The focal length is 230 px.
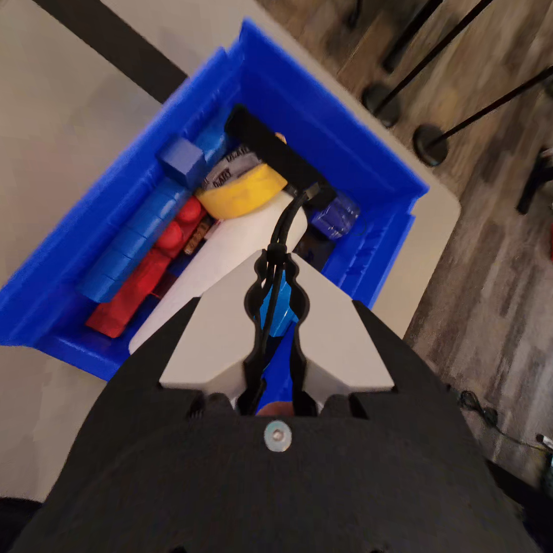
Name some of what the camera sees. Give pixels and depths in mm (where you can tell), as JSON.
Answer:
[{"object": "grey bench", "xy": [45, 119], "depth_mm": 222}, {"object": "blue bin", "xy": [344, 131], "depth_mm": 215}, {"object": "thin black cord", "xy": [282, 221]}]

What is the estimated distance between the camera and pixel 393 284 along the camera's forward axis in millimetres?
332

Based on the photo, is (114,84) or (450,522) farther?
(114,84)

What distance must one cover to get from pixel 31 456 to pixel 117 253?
0.203 metres

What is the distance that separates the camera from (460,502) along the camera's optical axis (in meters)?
0.041

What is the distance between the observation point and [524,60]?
5.433 feet

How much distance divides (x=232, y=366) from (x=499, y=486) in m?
1.490

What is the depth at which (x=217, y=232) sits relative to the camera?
0.688ft

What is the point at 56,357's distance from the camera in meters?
0.176

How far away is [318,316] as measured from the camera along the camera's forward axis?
0.283ft

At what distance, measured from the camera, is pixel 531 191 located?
5.072 feet

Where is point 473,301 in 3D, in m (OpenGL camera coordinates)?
(1.192, -0.154, -1.402)

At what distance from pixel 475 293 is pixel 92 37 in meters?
1.857

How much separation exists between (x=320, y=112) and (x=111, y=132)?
0.692 feet

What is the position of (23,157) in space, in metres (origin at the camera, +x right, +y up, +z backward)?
(-0.236, 0.111, -0.216)

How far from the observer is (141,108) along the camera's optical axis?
247 millimetres

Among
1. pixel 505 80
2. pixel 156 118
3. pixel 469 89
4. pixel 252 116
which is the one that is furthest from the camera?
pixel 505 80

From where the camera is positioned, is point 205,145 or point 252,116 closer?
point 252,116
